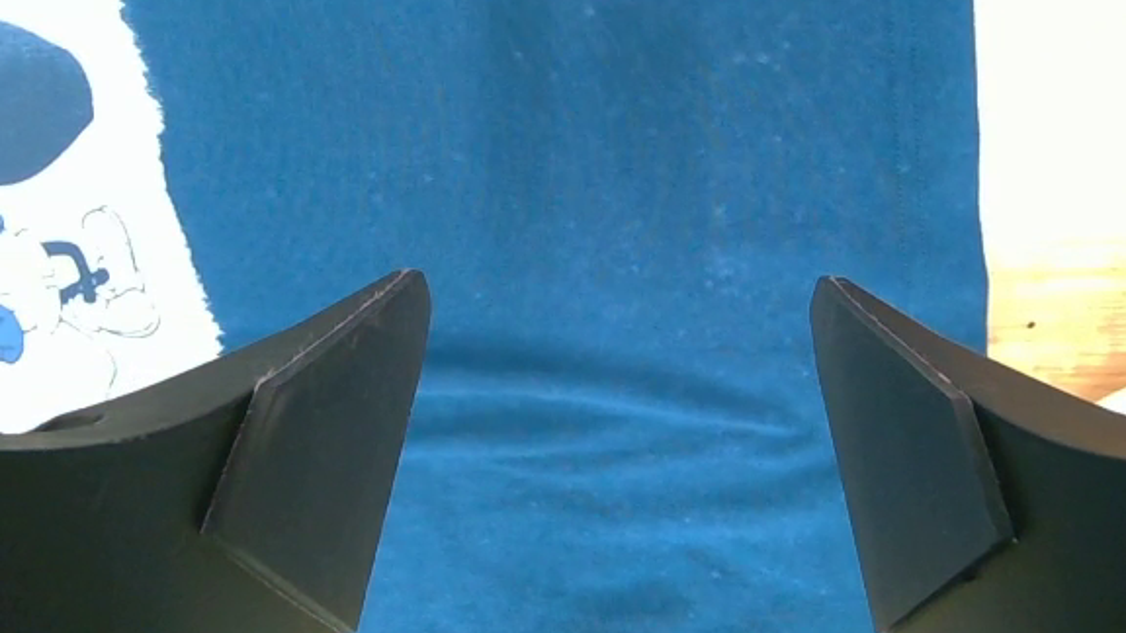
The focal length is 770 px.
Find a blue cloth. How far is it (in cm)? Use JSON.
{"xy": [583, 28], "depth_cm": 24.3}
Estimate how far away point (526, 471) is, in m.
0.284
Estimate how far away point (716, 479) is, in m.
0.280
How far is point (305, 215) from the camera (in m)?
0.265
